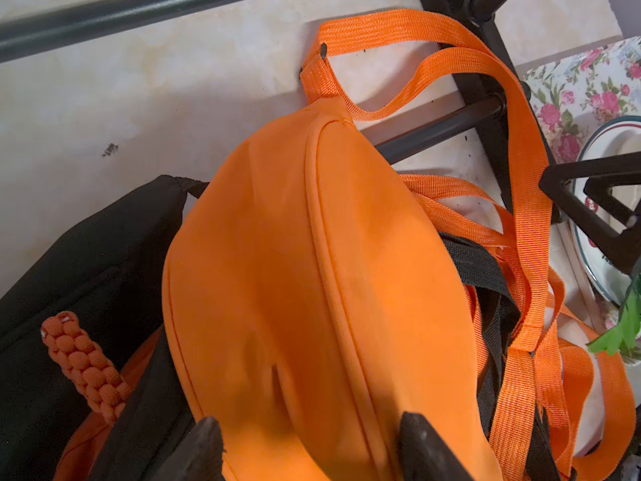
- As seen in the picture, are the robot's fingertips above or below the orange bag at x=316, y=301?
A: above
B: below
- B: below
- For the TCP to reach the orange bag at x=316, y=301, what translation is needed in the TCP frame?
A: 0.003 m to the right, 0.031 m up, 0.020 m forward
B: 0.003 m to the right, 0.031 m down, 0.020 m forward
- A: 0.003 m to the right, 0.031 m up, 0.020 m forward
